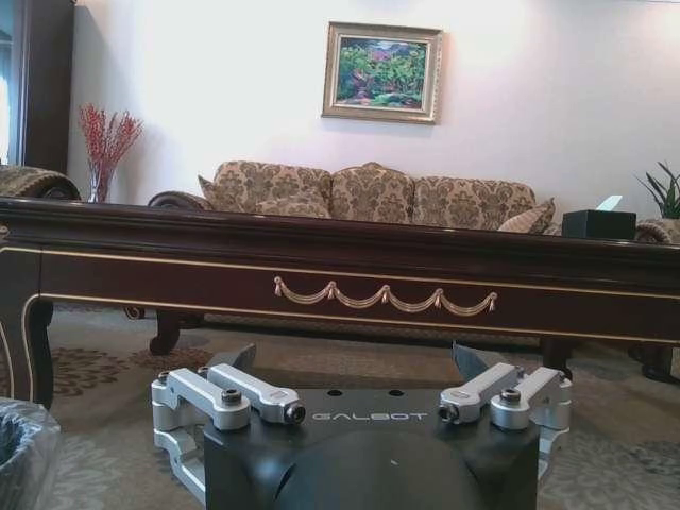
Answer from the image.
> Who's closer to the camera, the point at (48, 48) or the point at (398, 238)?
point at (398, 238)
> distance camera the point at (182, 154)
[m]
2.92
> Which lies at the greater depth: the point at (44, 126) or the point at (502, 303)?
point at (44, 126)
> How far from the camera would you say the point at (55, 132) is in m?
2.78
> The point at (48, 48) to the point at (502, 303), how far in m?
3.20
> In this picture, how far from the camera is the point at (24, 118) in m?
2.54
